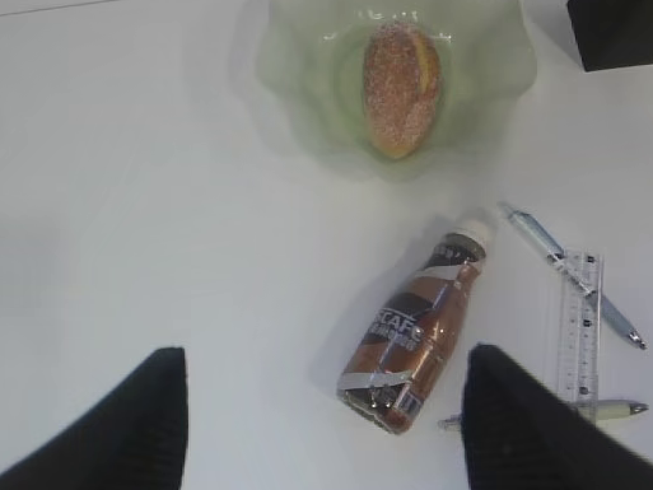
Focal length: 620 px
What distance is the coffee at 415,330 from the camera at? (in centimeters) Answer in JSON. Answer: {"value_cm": 43.1}
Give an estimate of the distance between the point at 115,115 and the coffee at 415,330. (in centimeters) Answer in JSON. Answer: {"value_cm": 31.4}
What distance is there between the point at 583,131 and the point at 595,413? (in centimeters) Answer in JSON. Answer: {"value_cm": 22.9}
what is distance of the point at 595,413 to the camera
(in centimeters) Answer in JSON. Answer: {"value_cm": 46.6}
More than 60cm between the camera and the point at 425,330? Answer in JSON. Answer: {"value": false}
